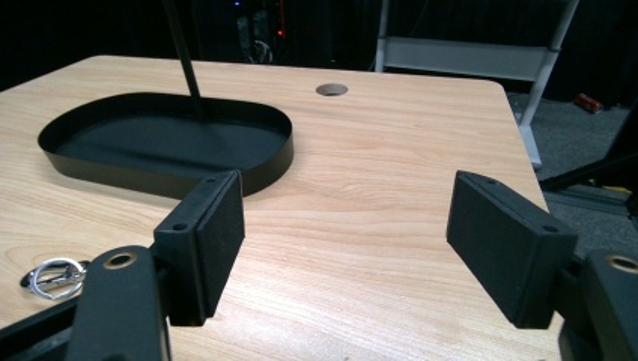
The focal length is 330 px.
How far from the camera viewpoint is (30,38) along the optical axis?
4.081 feet

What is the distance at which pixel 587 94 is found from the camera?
6.160 ft

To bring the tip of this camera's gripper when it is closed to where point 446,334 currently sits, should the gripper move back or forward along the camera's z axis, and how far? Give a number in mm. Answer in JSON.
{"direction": "forward", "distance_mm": 88}

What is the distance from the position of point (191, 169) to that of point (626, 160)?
135.9 cm

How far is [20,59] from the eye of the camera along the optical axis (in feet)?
3.991

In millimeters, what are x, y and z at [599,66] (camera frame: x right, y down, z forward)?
(1543, -622, 1783)

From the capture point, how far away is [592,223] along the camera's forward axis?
45.01 inches

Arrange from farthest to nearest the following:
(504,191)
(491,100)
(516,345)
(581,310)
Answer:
(491,100), (516,345), (504,191), (581,310)

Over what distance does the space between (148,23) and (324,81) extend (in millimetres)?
1642

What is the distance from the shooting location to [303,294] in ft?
0.745

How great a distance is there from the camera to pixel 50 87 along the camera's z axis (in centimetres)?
55.8

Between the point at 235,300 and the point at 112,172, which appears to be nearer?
the point at 235,300

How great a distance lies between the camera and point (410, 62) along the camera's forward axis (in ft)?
4.335

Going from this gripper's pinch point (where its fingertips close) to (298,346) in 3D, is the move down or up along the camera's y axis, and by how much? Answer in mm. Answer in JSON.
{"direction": "down", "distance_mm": 95}

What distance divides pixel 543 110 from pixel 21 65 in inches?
96.94

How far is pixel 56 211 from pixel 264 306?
23.3 cm

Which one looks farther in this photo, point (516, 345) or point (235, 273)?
point (235, 273)

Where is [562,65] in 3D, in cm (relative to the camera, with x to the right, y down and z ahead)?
(138.5, -65.3, 184.4)

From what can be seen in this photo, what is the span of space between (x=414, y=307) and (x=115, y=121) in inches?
17.41

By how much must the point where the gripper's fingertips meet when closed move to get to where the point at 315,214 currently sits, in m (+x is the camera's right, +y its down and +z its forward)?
(-0.012, 0.024, 0.177)

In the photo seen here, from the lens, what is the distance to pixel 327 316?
0.213 m

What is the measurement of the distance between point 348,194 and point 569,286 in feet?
0.799

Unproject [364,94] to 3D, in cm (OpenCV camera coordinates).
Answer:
(6.9, -12.9, 48.9)

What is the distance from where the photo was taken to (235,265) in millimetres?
248

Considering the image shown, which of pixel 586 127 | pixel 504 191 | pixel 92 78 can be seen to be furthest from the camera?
pixel 586 127

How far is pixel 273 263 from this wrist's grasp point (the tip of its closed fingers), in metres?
0.153

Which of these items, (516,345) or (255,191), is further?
(255,191)
